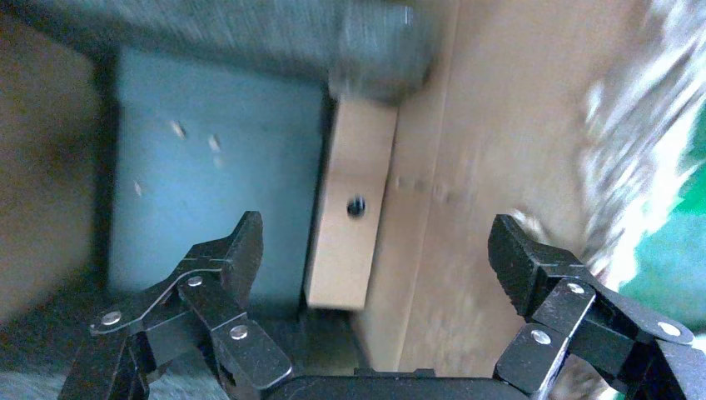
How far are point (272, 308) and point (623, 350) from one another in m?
0.28

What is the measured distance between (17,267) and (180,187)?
11.7cm

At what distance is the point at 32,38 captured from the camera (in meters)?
0.23

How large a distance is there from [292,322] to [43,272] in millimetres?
192

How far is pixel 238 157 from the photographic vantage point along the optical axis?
0.945 feet

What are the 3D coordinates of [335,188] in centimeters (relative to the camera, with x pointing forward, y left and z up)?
(29.2, 1.6, 1.2)

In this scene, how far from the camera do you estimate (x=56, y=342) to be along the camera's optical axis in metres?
0.25

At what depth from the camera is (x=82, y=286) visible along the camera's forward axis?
286 millimetres

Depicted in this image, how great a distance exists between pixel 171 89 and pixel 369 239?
19.1 centimetres

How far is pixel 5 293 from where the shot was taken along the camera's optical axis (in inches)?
9.56

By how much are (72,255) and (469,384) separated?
0.32m

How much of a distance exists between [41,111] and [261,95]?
0.482ft

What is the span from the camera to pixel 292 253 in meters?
0.32

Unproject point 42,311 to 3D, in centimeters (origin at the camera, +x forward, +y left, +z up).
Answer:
(26.6, 23.2, -8.0)

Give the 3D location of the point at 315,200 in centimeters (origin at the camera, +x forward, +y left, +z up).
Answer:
(30.8, 3.3, 0.3)

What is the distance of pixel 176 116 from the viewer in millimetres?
272

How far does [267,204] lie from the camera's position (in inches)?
11.87

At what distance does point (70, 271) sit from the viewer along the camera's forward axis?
27.9 centimetres
